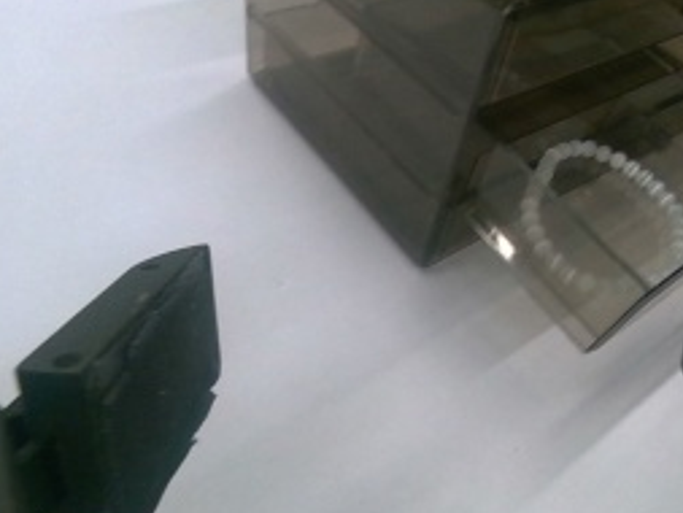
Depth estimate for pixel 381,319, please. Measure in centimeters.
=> 20.3 centimeters
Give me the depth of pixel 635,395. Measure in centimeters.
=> 19.2 centimeters
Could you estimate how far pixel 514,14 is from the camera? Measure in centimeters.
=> 14.0 centimeters
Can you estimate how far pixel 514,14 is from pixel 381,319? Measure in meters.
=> 0.106 meters
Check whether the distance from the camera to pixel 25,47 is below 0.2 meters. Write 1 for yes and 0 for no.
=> 0
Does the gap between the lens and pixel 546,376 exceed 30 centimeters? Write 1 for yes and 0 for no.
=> 0
